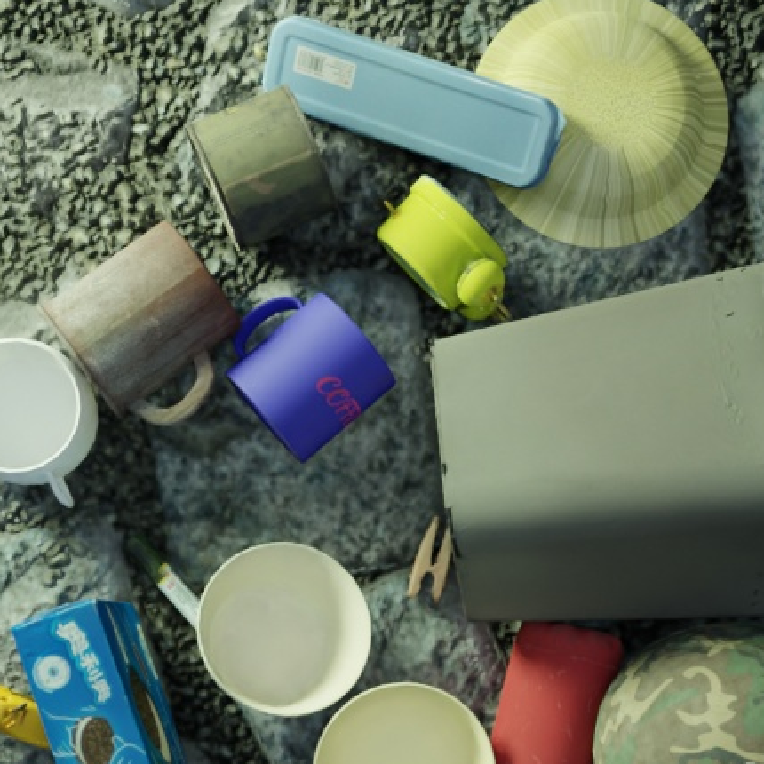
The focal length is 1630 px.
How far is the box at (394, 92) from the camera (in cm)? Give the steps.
Edges: (268, 50), (557, 149)
Real span ~ 20.9 cm
Span in pixels = sqrt((557 - 268)**2 + (149 - 50)**2) = 305 px
Distance from the camera = focal length * real span / span in pixels = 1630 * 20.9 / 305 = 111.7 cm
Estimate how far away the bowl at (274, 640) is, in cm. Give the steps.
Edges: (196, 629), (372, 629)
Real span ~ 11.7 cm
Span in pixels = 372 - 196 = 176 px
Distance from the camera = focal length * real span / span in pixels = 1630 * 11.7 / 176 = 108.4 cm
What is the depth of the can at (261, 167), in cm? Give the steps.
Edges: (237, 104), (293, 229)
Real span ~ 9.2 cm
Span in pixels = sqrt((293 - 237)**2 + (229 - 104)**2) = 137 px
Distance from the camera = focal length * real span / span in pixels = 1630 * 9.2 / 137 = 109.5 cm
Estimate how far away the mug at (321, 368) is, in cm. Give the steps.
Edges: (256, 306), (353, 422)
Real span ~ 10.2 cm
Span in pixels = sqrt((353 - 256)**2 + (422 - 306)**2) = 151 px
Distance from the camera = focal length * real span / span in pixels = 1630 * 10.2 / 151 = 110.1 cm
